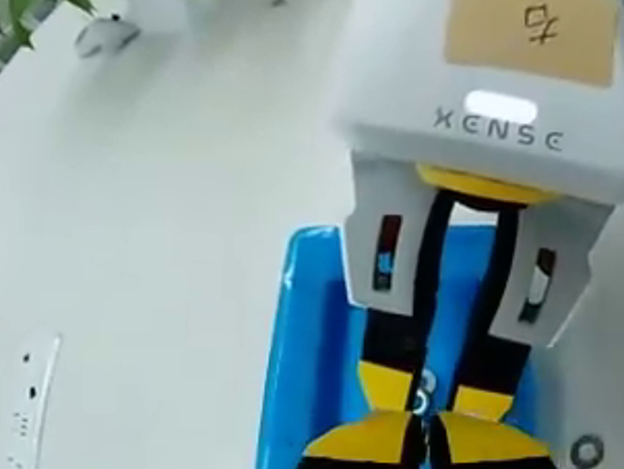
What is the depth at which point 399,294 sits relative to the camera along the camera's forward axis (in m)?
0.14

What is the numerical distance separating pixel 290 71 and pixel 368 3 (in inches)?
13.96

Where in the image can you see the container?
[294,381]

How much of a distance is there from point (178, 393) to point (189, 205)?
0.483ft

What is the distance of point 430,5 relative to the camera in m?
0.06

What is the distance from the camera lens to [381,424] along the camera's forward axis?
0.11m

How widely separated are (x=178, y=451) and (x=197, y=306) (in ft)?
0.32

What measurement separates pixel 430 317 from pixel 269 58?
0.35 meters

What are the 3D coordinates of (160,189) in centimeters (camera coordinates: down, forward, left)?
(-3.7, 36.3, 13.4)

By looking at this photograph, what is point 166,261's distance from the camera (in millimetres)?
321

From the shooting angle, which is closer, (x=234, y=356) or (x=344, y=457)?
(x=344, y=457)

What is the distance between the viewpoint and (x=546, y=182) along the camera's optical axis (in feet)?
0.19

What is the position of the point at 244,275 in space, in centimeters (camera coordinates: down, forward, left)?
(2.8, 29.4, 4.6)

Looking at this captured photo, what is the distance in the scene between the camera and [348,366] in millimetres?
240

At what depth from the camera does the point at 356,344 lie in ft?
0.81

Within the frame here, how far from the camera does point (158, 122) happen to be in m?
0.42

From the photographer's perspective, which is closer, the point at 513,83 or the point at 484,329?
the point at 513,83

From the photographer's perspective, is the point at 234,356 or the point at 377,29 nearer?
the point at 377,29
